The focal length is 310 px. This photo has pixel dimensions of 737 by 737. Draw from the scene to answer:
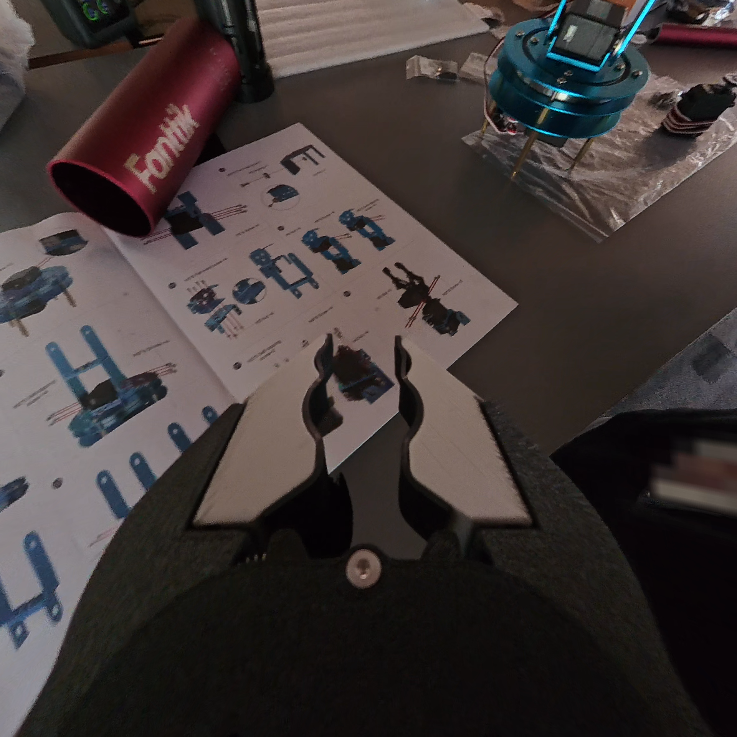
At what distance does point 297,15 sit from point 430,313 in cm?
44.9

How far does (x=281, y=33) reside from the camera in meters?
0.370

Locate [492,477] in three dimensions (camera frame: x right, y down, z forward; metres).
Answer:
(0.029, 0.025, 0.072)

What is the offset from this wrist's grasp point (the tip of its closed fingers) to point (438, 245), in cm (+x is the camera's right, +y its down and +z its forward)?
(6.0, -9.1, 11.3)

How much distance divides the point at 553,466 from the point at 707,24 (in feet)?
2.569

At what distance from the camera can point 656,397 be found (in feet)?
4.669

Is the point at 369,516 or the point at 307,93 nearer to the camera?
the point at 369,516

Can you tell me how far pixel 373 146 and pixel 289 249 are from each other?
0.511 ft

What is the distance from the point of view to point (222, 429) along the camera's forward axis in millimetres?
84

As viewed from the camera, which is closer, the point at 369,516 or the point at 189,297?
the point at 369,516

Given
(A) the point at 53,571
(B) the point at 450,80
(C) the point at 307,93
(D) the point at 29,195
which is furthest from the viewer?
(B) the point at 450,80

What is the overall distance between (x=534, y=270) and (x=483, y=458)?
0.791 feet

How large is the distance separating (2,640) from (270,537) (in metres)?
0.198

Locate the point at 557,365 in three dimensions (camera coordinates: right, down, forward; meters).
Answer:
(0.140, -0.002, 0.228)

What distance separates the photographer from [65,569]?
0.157 meters

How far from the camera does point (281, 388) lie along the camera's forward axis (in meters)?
0.099

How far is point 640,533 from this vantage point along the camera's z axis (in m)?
0.141

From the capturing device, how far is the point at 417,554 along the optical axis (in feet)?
0.575

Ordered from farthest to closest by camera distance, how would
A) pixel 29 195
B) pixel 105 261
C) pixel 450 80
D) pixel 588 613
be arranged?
pixel 450 80
pixel 29 195
pixel 105 261
pixel 588 613

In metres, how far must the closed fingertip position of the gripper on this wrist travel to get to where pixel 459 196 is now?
0.219

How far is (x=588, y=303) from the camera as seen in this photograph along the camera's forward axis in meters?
0.252

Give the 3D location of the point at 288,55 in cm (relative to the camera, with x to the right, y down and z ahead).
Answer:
(-9.1, -35.8, 35.4)

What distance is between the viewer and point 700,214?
0.303 meters

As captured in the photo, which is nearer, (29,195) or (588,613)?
(588,613)

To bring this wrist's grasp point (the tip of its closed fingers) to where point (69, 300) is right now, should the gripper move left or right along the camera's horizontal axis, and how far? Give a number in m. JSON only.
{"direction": "left", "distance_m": 0.205}

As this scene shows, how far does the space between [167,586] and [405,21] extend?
606 mm

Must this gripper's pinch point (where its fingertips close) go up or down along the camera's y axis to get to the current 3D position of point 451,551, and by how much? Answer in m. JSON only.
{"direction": "down", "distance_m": 0.048}
